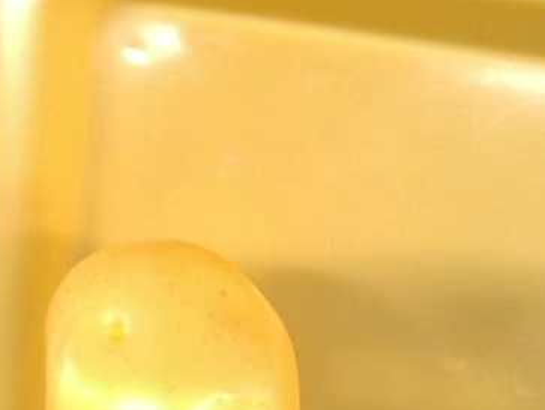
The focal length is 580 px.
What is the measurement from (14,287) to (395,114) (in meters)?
0.139

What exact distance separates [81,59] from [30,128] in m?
0.031

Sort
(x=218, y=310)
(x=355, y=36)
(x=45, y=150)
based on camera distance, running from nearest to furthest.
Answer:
(x=218, y=310)
(x=45, y=150)
(x=355, y=36)

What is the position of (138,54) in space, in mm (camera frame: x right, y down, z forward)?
(-45, -50, 198)

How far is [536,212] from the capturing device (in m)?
0.212

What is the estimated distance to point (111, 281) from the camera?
12.9 centimetres

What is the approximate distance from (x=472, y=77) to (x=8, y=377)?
0.185 m

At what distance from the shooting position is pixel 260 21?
200mm

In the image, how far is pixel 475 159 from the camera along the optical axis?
209mm

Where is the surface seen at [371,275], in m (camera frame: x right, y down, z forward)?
(0.035, 0.026, 0.211)

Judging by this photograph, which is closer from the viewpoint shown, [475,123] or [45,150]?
[45,150]

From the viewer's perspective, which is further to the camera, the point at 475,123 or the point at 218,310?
the point at 475,123

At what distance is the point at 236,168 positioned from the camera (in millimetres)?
204

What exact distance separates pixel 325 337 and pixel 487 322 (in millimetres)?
58

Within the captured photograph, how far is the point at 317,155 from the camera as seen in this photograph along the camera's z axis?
20.5 centimetres

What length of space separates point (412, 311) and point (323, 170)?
0.060 metres

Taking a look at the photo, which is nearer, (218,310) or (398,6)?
(218,310)

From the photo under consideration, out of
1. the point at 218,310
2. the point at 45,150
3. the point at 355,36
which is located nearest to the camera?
the point at 218,310

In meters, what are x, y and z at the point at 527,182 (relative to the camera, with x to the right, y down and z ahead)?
(0.087, -0.007, 0.211)

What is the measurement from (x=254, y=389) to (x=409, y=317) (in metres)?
0.103

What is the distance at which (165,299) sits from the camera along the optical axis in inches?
4.97

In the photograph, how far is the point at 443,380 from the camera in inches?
8.54

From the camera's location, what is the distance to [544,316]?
21.6 centimetres
